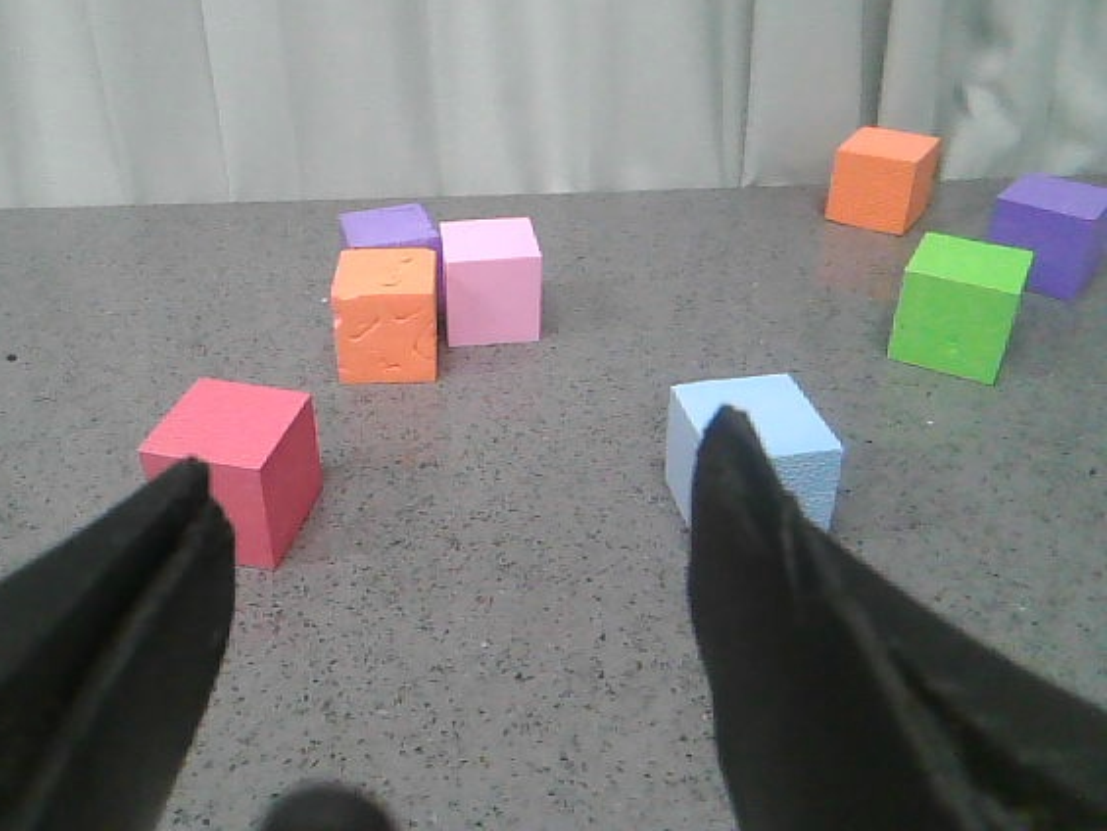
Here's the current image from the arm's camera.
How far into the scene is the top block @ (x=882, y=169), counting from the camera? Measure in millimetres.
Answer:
Around 723 mm.
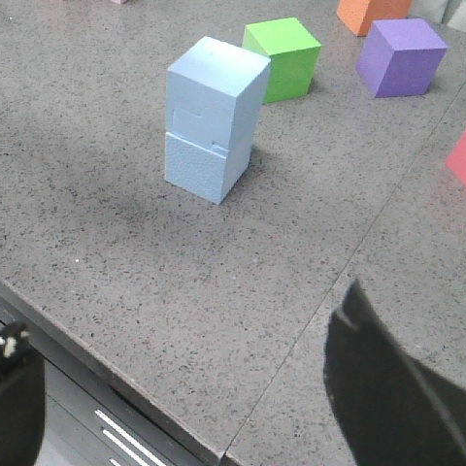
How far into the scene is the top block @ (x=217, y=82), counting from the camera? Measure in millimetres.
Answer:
Around 356 mm.
